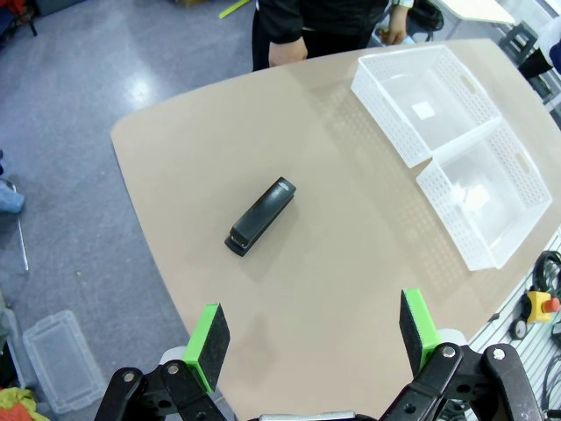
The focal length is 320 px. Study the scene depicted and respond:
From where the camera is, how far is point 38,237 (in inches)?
46.86

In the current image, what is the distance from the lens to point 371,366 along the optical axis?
40.5cm

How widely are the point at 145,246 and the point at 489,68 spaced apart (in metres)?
1.45

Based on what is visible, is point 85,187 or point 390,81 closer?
point 390,81

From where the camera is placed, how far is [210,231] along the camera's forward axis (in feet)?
1.41

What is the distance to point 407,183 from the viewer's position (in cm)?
52.1

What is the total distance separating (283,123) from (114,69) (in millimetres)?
1646

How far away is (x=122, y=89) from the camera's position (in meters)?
1.55

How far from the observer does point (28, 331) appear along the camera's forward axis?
1031 millimetres

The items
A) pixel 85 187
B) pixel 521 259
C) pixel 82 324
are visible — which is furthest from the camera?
pixel 85 187

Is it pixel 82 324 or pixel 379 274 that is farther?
pixel 82 324

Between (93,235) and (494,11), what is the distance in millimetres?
2104

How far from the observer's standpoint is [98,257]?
1.22 meters

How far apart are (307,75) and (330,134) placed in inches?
5.40

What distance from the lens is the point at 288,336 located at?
0.40 m

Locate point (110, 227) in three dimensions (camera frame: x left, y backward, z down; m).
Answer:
(0.759, -1.281, 0.055)

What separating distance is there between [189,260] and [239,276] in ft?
0.23

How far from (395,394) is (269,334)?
21.3cm

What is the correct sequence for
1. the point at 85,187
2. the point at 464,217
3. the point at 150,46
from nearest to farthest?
the point at 464,217
the point at 85,187
the point at 150,46

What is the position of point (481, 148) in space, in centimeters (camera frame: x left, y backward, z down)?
(-44.4, -59.6, -14.7)

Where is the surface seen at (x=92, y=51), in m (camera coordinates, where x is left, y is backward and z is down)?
(1.234, -1.624, -1.072)

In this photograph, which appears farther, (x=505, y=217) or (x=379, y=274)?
(x=505, y=217)

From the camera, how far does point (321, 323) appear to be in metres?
0.41
